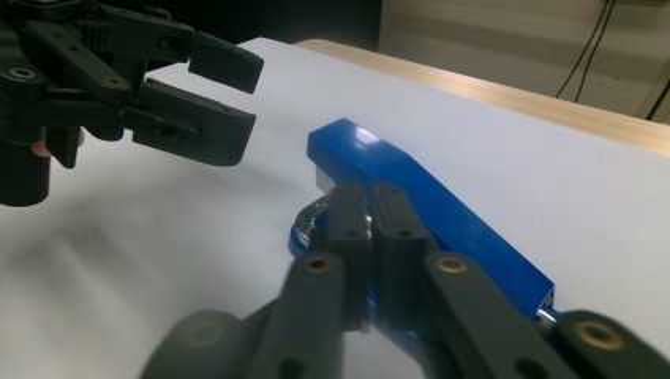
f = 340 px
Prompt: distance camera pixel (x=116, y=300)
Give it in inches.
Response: 6.3 in

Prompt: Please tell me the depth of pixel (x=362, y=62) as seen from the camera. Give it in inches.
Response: 17.6 in

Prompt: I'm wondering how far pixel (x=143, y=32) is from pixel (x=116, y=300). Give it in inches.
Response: 5.1 in

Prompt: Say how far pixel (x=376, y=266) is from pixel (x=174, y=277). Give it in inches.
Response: 5.2 in

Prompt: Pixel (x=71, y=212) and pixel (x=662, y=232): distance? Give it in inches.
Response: 13.2 in

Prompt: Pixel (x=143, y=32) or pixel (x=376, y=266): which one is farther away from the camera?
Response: pixel (x=143, y=32)

